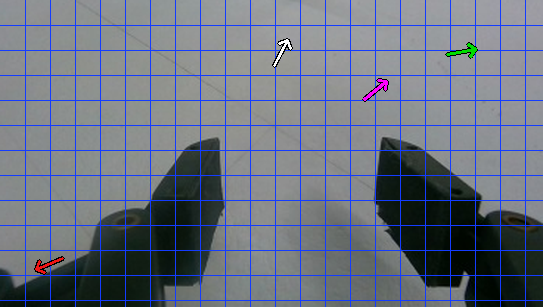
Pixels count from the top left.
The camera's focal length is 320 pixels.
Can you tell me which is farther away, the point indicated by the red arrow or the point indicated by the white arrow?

the point indicated by the white arrow

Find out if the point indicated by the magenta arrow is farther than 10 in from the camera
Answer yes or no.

no

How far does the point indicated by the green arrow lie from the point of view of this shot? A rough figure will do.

7 in

